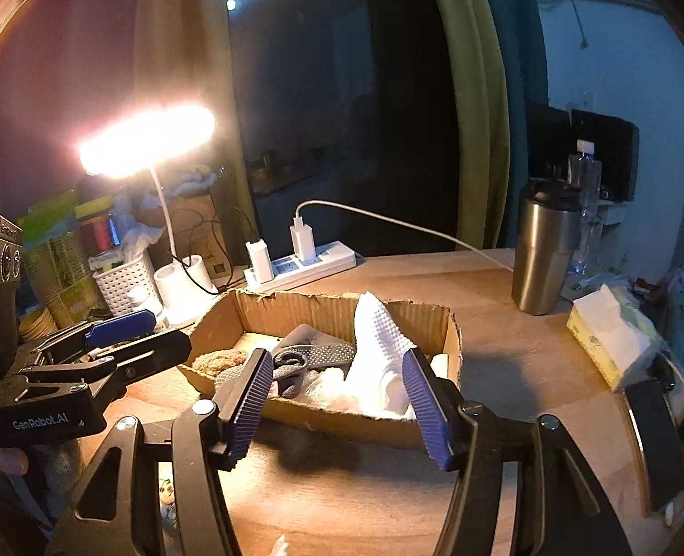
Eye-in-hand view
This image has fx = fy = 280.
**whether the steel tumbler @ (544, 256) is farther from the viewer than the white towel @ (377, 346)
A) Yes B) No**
A

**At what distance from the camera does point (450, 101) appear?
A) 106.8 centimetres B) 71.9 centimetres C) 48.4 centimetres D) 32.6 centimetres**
B

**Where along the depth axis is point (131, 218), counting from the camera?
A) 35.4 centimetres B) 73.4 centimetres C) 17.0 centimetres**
A

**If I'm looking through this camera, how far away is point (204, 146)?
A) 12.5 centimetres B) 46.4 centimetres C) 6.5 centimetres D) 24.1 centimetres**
B

